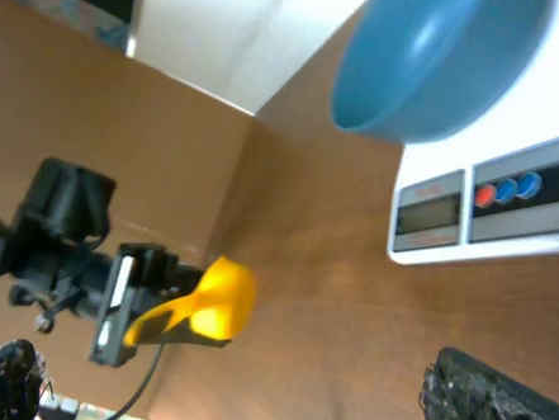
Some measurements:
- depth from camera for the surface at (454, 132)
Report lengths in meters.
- The camera is 0.286 meters from the surface at (454, 132).
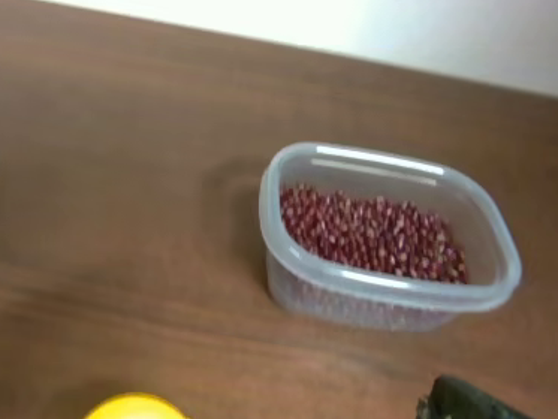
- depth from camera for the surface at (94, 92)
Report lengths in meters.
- The camera is 0.455 meters from the surface at (94, 92).
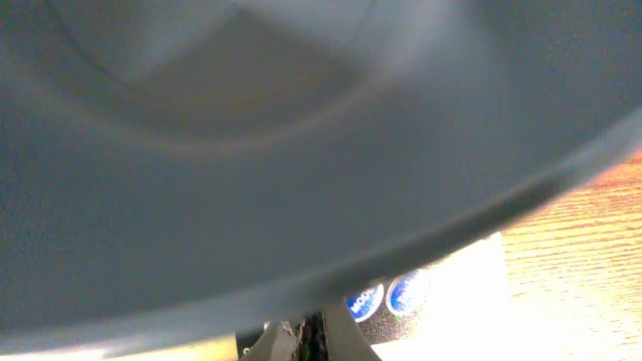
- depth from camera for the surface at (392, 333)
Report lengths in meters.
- The camera is 0.105 meters from the surface at (392, 333).
